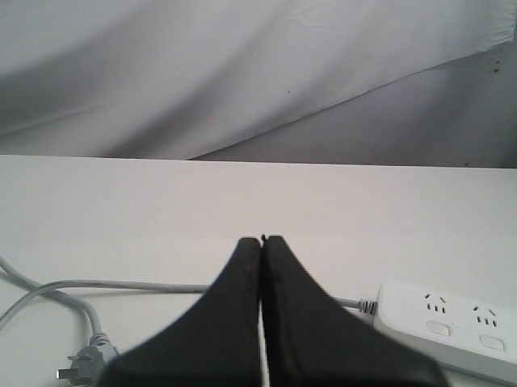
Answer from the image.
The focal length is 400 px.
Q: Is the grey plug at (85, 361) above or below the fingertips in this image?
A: Below.
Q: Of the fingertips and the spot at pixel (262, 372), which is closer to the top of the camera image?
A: The fingertips.
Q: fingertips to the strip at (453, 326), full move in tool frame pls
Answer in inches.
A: Right: 7 in; down: 7 in; forward: 7 in.
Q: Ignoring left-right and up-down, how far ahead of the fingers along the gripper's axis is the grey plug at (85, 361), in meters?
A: Approximately 0.12 m.
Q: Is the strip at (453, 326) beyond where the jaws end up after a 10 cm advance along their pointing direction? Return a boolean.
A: True
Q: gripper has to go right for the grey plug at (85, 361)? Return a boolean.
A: False
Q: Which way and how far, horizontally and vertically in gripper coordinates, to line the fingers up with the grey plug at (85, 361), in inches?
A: Left: 5 in; down: 6 in.
